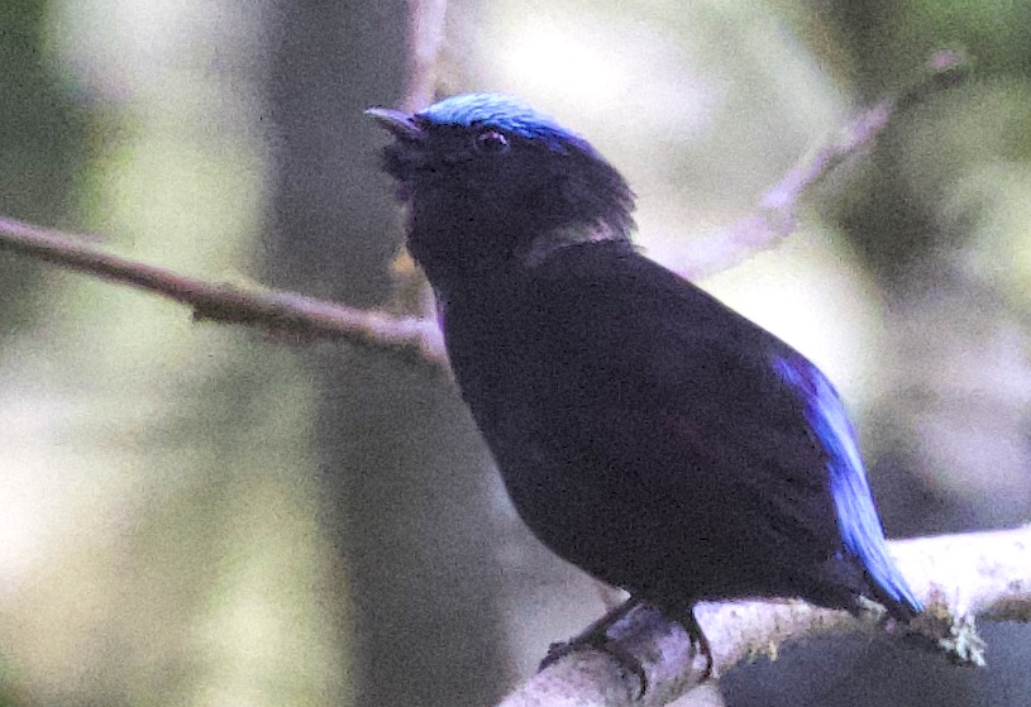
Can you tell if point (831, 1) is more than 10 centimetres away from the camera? yes
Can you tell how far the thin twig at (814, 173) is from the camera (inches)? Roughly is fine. 9 inches
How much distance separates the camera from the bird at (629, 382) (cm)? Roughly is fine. 20 centimetres
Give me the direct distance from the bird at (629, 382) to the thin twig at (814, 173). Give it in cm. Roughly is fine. 6 centimetres
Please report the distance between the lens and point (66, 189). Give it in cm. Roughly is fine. 21 centimetres
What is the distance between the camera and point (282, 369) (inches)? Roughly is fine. 9 inches
